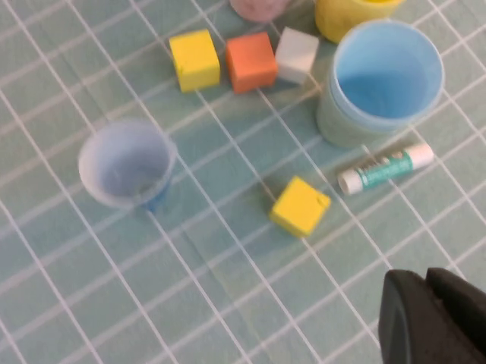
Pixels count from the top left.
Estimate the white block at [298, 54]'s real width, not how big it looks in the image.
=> 3.3 centimetres
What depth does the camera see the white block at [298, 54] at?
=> 40.2 centimetres
